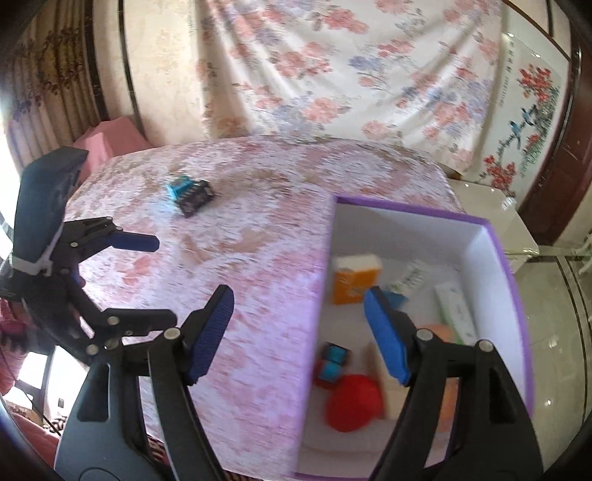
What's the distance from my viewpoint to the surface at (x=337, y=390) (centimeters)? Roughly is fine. 18 centimeters.
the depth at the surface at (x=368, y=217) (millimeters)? 287 millimeters.
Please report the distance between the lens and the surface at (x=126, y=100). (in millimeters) 814 millimeters.
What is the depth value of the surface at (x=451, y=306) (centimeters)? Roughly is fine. 26 centimeters.
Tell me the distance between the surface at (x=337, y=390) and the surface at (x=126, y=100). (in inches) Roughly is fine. 57 inches.
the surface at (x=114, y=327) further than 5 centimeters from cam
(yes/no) Yes.
